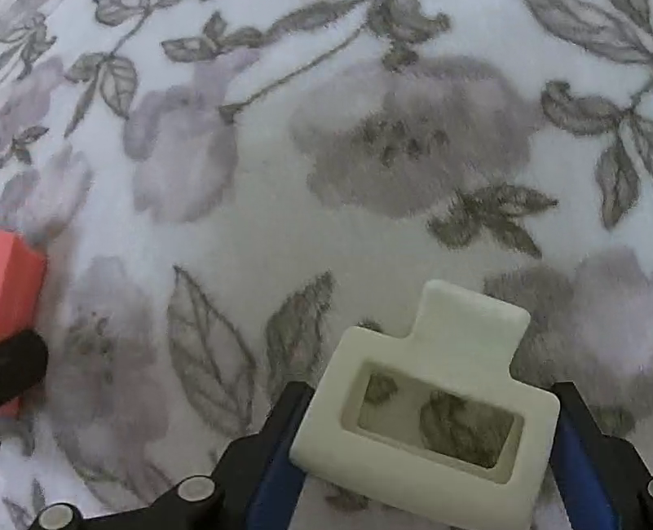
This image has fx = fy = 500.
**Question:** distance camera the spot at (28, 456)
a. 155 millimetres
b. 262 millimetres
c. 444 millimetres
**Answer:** a

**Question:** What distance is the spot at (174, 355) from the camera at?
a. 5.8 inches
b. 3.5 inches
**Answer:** a

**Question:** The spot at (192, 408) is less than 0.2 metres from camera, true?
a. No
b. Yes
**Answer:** b

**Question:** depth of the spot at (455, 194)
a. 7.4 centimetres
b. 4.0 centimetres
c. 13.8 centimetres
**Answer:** c

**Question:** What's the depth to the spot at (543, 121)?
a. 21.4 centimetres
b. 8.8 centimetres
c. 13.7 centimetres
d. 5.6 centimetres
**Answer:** c

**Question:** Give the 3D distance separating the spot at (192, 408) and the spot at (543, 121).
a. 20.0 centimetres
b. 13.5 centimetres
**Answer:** b

